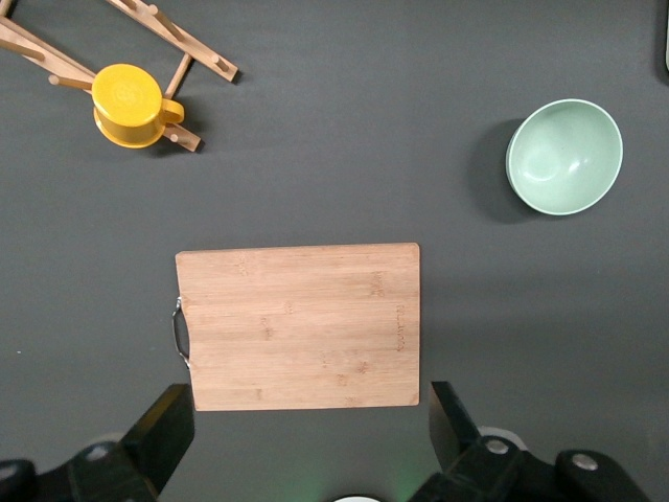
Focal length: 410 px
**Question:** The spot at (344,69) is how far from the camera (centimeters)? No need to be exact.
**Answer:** 51 cm.

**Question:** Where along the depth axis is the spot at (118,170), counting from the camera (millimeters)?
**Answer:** 539 mm.

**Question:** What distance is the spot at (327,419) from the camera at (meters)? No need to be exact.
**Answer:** 0.61 m.

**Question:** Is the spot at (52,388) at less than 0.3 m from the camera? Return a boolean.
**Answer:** False

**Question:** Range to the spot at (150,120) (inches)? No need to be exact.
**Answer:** 17 in.

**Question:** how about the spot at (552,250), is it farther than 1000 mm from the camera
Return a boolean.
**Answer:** False

